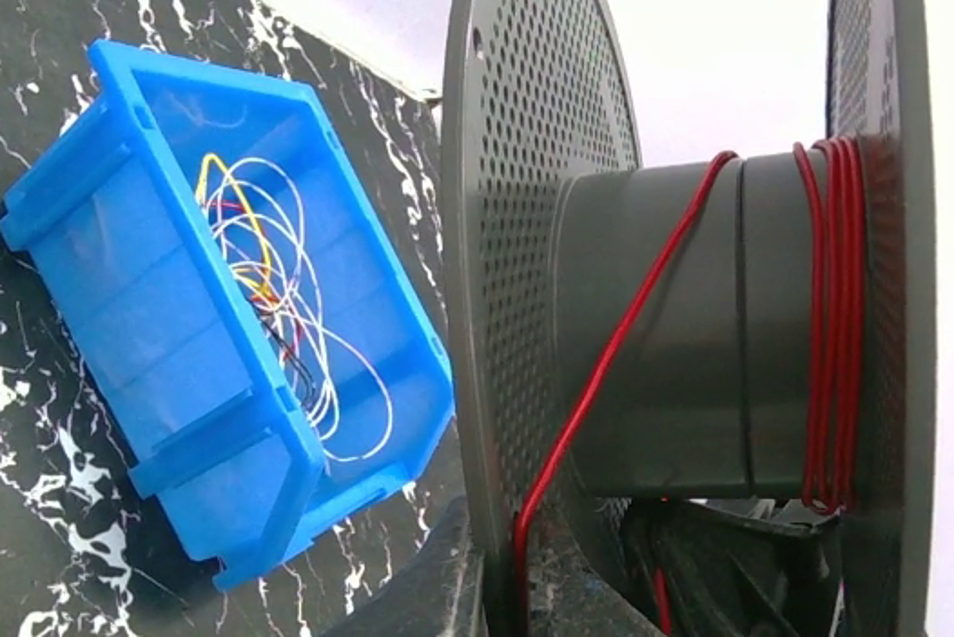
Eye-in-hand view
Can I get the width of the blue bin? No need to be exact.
7 inches.
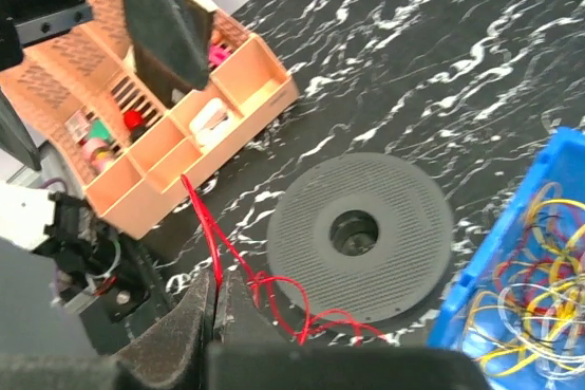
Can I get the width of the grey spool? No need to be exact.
8 inches.
